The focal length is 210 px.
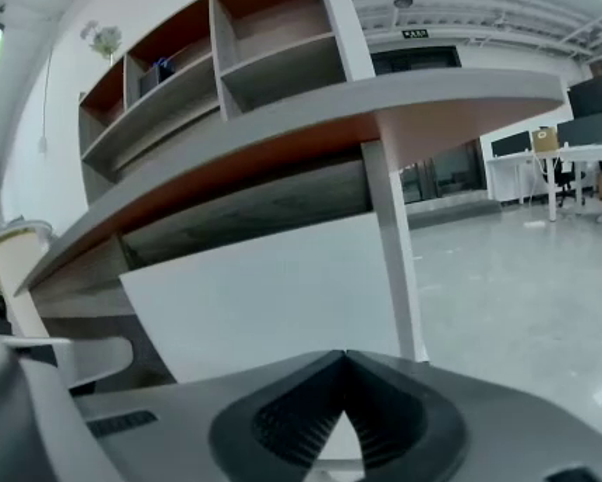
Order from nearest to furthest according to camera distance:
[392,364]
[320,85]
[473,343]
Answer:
[392,364] < [320,85] < [473,343]

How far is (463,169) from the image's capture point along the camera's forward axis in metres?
2.04

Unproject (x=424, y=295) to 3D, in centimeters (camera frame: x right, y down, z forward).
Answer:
(69.3, 31.4, 104.7)

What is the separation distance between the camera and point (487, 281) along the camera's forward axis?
2.991 feet

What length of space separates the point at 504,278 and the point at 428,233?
100.3 cm

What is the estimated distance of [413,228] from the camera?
81.81 inches

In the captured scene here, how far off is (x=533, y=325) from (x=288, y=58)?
1265 millimetres

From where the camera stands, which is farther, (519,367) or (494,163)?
(494,163)

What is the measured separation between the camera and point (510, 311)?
0.67 metres

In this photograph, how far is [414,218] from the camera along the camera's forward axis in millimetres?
2145

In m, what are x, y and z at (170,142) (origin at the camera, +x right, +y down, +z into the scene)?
(-0.387, -0.282, 0.566)

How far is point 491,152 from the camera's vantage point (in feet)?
5.69

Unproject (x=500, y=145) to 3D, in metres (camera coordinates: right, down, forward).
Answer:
(2.066, -1.074, 1.550)

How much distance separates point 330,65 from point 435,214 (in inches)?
85.64

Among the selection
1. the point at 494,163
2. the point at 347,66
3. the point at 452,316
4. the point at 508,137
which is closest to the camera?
the point at 347,66

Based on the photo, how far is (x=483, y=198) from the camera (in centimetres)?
194.6

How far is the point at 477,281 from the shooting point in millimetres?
952

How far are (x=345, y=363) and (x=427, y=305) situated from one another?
3.673 ft

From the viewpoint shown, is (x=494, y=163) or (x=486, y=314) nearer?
(x=486, y=314)

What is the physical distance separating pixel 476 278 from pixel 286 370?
1.38 meters

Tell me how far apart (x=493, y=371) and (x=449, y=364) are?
0.555 feet

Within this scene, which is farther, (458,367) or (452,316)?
(452,316)

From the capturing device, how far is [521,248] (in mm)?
1031
